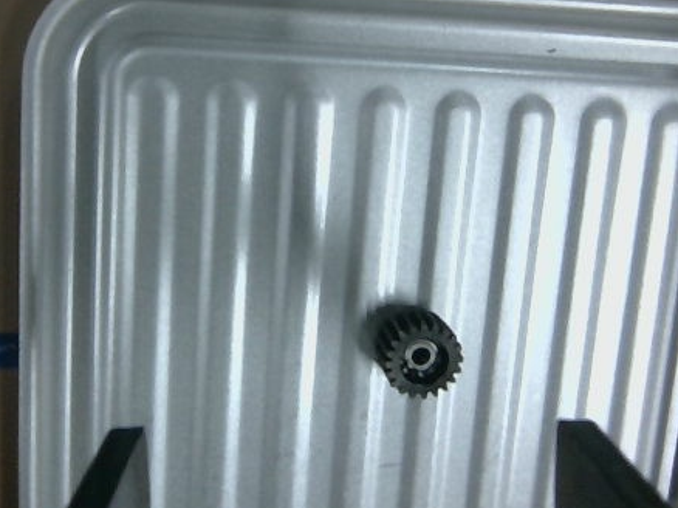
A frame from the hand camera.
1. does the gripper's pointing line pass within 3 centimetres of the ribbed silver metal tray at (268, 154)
No.
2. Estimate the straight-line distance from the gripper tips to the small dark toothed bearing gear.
4.5 centimetres.
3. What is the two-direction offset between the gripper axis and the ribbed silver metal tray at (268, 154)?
1.9 centimetres left and 6.2 centimetres up.
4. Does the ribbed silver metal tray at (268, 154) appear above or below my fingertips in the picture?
Above.
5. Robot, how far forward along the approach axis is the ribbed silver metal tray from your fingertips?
3.8 centimetres.
